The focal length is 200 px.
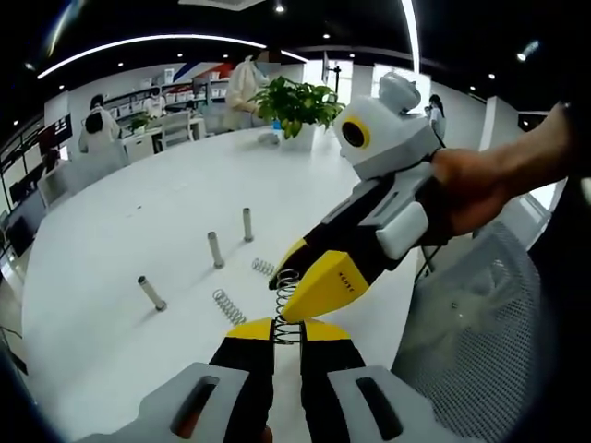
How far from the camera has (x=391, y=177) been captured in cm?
13.3

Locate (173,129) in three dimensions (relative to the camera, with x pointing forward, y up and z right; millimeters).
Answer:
(2213, 1475, -1724)

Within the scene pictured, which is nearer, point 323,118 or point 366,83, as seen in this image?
point 323,118

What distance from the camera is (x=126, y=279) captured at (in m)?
0.222

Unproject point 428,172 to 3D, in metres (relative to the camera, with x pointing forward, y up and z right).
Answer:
(0.099, 0.038, 0.090)

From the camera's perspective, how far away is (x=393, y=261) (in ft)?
0.336

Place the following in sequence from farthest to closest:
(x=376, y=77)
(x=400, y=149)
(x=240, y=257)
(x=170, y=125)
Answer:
(x=376, y=77) > (x=170, y=125) > (x=240, y=257) > (x=400, y=149)

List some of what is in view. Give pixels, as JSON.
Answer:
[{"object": "spring", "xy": [288, 331]}]

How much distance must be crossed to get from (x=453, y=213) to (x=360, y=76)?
589.6 centimetres

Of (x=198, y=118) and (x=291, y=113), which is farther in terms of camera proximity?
(x=198, y=118)

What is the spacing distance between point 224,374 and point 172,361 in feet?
0.563

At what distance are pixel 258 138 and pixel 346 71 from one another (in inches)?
209.22

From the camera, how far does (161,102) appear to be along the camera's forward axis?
2721 millimetres

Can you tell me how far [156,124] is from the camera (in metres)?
2.300

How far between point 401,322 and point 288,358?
14.8 centimetres

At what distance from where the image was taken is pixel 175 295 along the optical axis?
0.218 metres

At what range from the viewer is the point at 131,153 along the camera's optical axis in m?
1.851

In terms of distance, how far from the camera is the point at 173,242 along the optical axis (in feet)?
0.985
